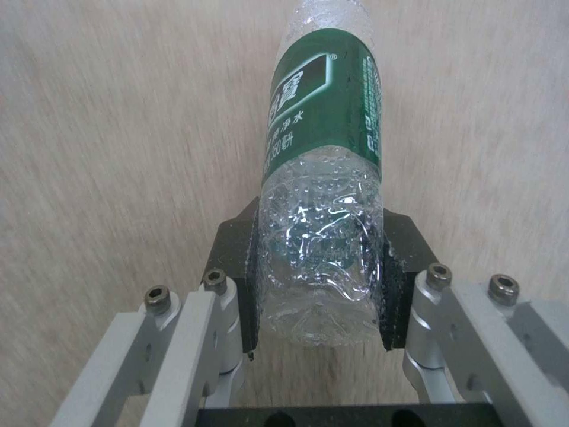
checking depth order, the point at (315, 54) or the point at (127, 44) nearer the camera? The point at (315, 54), by the look of it.
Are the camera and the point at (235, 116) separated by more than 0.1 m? Yes.
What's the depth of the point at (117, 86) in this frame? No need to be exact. That's 0.20 m.
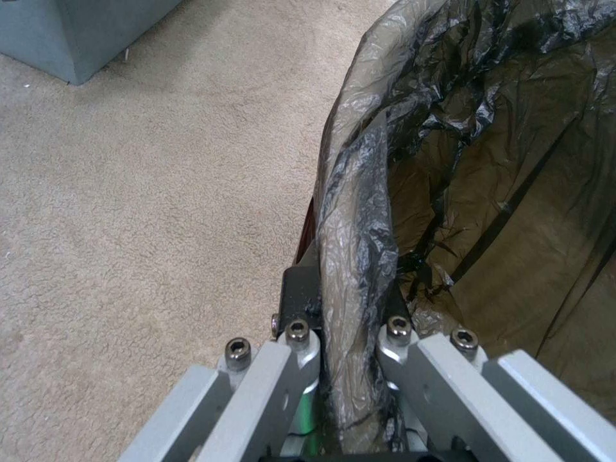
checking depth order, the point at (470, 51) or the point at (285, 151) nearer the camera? The point at (470, 51), by the look of it.
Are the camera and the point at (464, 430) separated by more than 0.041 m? Yes.
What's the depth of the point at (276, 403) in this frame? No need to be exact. That's 0.08 m.
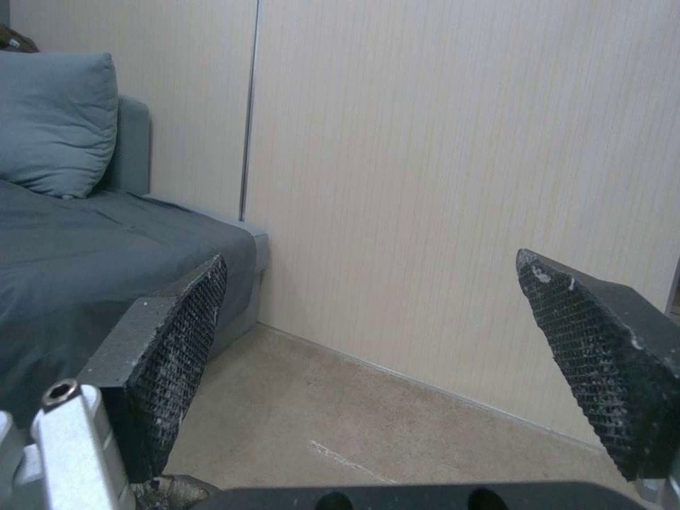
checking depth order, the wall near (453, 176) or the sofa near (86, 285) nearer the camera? The sofa, by the look of it.
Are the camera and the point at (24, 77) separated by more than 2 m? No.
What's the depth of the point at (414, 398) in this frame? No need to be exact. That's 1.16 m.
